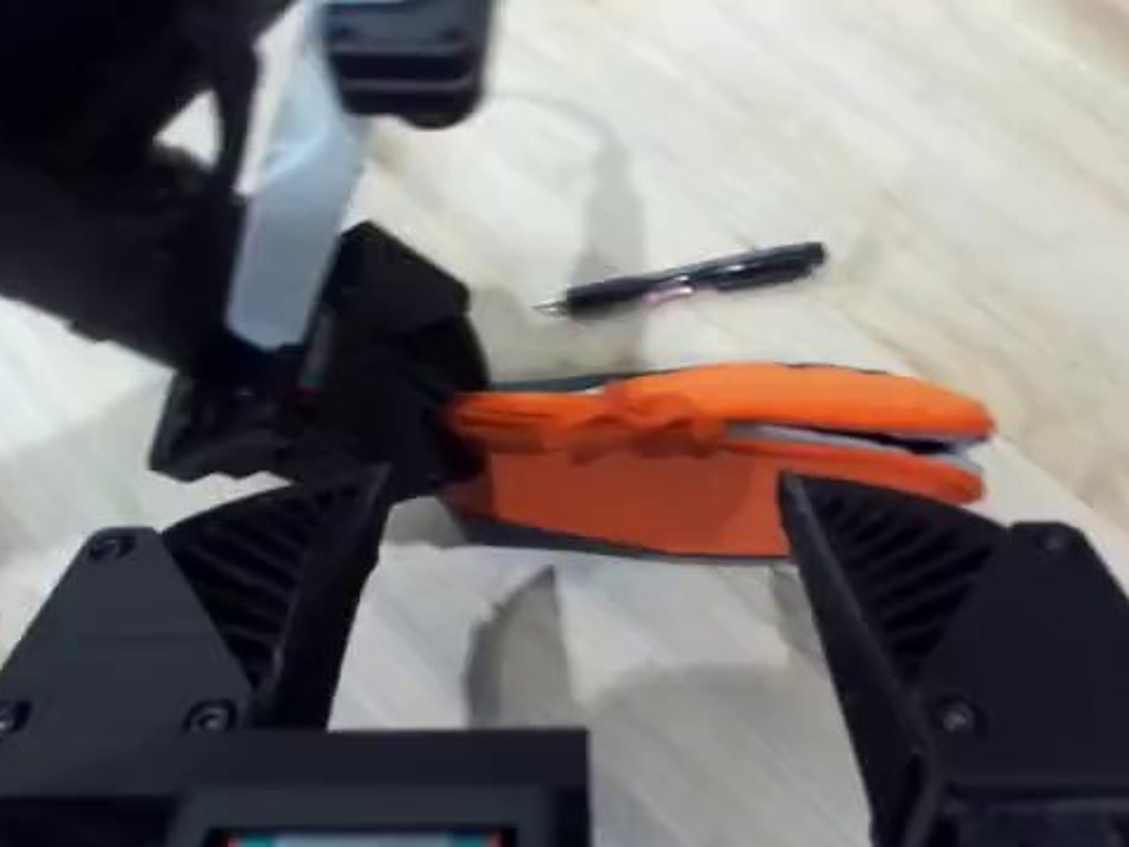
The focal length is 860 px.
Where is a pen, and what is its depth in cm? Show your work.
Position in the image: (772, 267)
Edge pixels: (537, 308), (824, 257)
Apparent size = √((824 - 537)² + (308 - 257)²) = 291 px
Physical size ≈ 14.1 cm
Distance = focal length · physical size / apparent size = 860 · 14.1 / 291 = 41.7 cm
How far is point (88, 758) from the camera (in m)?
0.10
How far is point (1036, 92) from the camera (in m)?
0.44
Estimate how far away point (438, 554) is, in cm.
40.0
